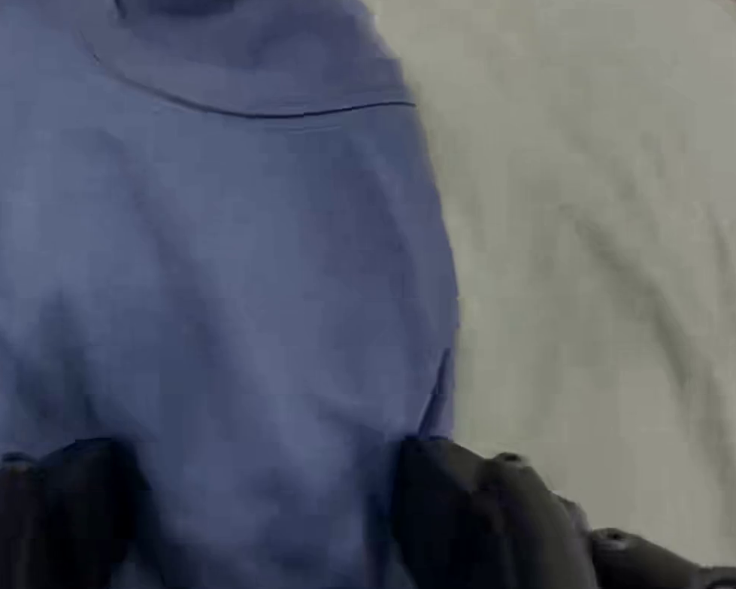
| the blue cloth at (80,219)/pixel (420,104) farther from lens | pixel (420,104) |
| camera range to pixel (33,430) | 8.8 centimeters |
| true distance the blue cloth at (80,219) to pixel (81,344) | 3.5 centimeters |
| pixel (13,223) distance to camera | 9.2 centimeters |
